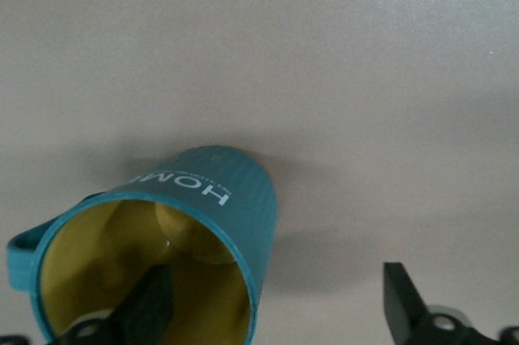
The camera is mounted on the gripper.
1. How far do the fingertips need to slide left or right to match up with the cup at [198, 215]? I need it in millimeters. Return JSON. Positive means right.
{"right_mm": -25}
